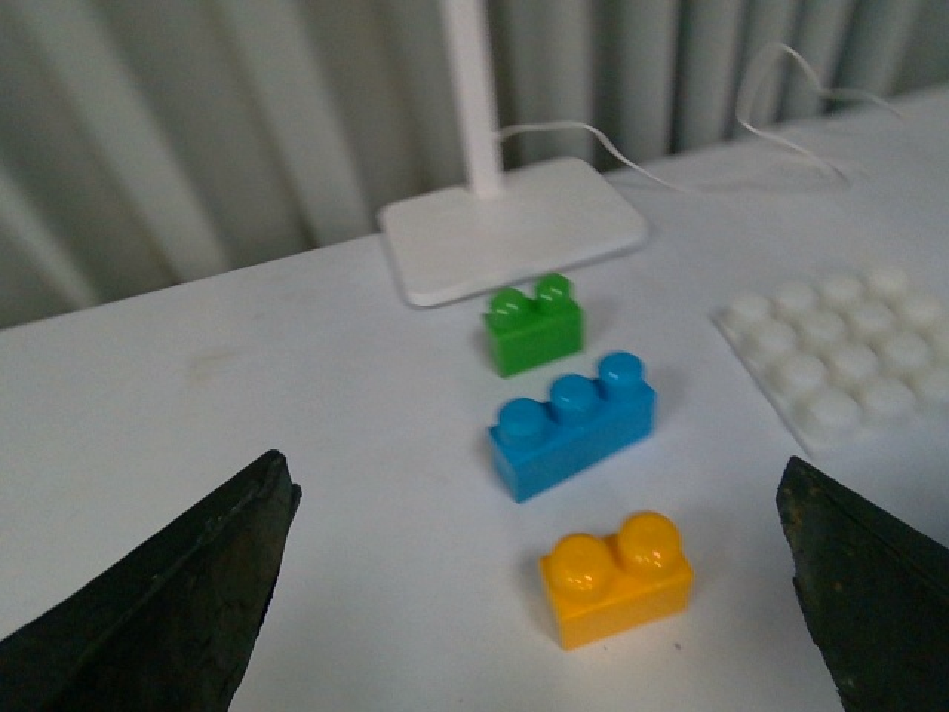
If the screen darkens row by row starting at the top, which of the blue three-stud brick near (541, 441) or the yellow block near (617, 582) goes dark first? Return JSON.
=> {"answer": "the blue three-stud brick"}
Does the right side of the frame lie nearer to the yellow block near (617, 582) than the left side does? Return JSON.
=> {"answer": "yes"}
